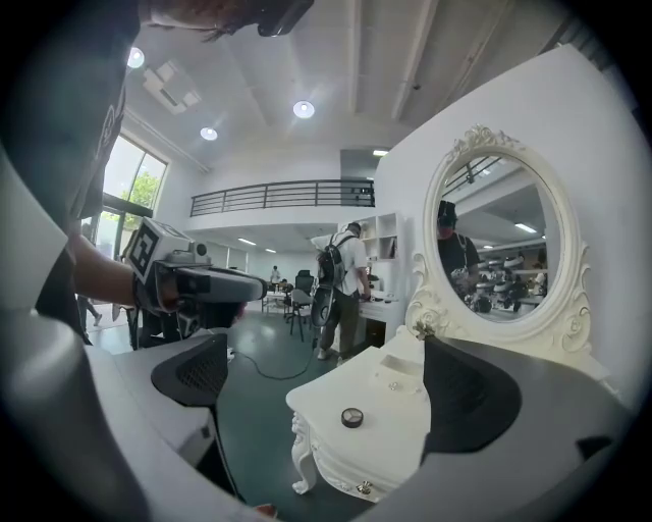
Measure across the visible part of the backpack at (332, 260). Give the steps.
Real span ≈ 25.3 cm
Endpoints: (318, 257), (342, 262)
Span in pixels = √((342 - 318)² + (262 - 257)²) = 25 px
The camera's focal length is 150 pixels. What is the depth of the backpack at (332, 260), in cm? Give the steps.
Depth = focal length · real span / span in pixels = 150 · 25.3 / 25 = 151.8 cm
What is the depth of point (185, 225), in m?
4.011
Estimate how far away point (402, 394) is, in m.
0.315
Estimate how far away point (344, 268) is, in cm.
154.6
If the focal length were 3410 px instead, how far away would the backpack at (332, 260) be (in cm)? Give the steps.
Depth = focal length · real span / span in pixels = 3410 · 25.3 / 25 = 3450.9 cm
